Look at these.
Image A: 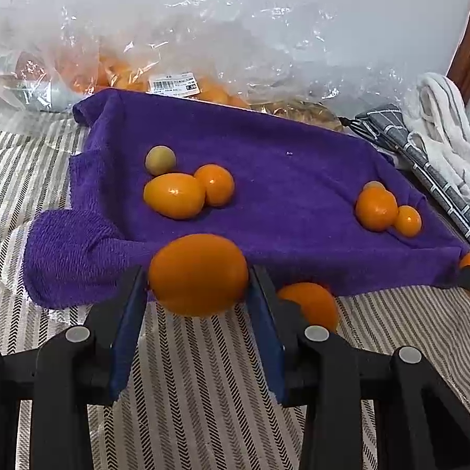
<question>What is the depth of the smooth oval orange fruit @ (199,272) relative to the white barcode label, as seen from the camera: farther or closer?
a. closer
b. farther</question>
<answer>a.</answer>
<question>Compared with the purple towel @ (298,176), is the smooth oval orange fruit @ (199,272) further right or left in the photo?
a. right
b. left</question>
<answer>b.</answer>
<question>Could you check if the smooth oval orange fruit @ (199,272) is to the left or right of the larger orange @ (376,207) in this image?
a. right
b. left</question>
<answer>b.</answer>
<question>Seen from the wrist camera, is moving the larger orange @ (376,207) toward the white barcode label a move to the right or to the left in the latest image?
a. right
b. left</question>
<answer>b.</answer>
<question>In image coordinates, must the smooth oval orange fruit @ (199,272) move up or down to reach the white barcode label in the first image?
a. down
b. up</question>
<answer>b.</answer>
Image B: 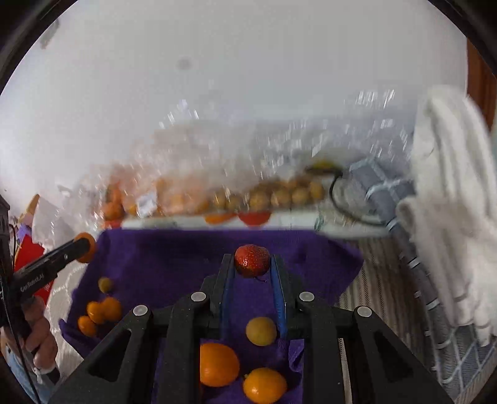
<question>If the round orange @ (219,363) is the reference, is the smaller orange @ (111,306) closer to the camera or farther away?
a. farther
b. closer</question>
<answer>a.</answer>
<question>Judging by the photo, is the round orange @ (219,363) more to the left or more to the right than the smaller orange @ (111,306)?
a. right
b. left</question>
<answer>a.</answer>
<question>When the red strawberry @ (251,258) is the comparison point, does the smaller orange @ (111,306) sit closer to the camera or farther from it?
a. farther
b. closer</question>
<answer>a.</answer>
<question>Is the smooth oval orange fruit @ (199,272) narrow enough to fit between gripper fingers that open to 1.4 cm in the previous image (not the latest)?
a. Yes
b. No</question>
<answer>b.</answer>
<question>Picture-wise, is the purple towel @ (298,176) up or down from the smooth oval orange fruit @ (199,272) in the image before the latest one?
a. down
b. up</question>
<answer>b.</answer>
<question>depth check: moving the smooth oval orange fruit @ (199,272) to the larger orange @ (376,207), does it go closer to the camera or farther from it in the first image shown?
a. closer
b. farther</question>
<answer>b.</answer>
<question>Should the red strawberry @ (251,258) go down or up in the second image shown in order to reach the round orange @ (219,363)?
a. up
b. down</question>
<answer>b.</answer>
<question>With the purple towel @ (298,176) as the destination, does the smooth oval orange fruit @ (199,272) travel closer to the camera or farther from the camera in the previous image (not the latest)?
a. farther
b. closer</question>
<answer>a.</answer>
